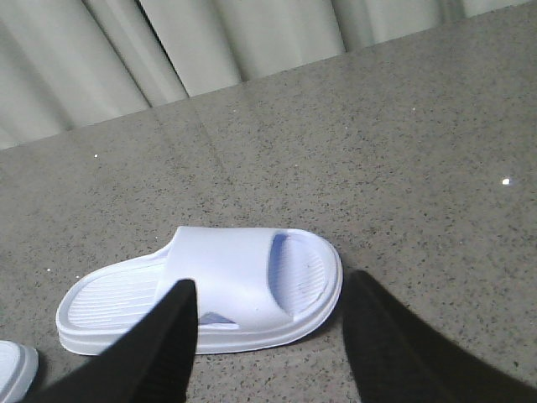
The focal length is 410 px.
What is the fingertip distance to the slipper seen at column 269, row 281? Report lengths in centimeters. Reply in plain English.
About 16.6 centimetres straight-line.
